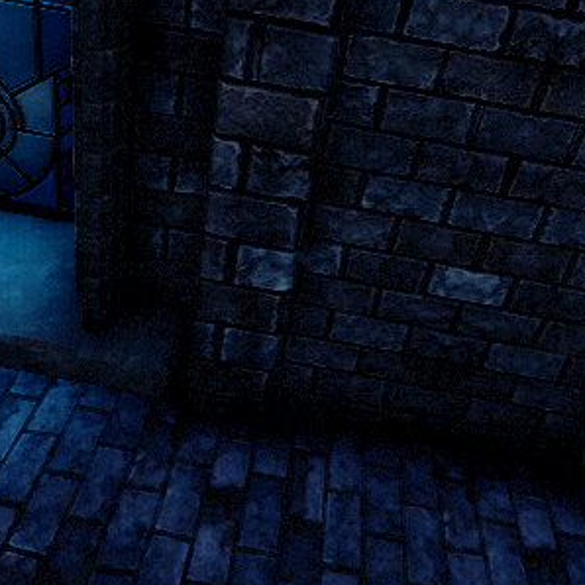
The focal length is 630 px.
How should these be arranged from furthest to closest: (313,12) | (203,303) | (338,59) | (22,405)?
(22,405)
(203,303)
(338,59)
(313,12)

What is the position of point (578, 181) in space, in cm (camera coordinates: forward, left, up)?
(249, -116, 46)

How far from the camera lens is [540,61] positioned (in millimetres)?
2213

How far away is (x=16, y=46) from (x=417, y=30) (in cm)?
185

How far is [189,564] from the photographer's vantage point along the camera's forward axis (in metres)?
2.84

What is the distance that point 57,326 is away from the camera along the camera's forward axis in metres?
2.90

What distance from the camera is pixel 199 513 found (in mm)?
3021

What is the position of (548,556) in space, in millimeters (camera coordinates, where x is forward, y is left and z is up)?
(3138, -1192, -1188)

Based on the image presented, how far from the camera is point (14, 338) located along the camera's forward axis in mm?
2835

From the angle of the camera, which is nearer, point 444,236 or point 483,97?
point 483,97

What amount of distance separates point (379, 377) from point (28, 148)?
212cm

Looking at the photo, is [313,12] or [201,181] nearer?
[313,12]

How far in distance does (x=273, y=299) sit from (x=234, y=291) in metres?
0.18

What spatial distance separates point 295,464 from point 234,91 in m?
1.89

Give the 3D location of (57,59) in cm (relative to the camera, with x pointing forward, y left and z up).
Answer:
(281, 110, 110)

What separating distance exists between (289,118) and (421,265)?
918 millimetres

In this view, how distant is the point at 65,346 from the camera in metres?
2.84

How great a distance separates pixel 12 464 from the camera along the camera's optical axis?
3.06 m

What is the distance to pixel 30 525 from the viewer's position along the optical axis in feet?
9.38

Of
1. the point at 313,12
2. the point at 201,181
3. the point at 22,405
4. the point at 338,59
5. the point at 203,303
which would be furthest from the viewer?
the point at 22,405

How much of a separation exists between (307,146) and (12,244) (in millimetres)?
1699

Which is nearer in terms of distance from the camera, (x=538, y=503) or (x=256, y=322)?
(x=256, y=322)

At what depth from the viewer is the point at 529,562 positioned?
3.10 meters
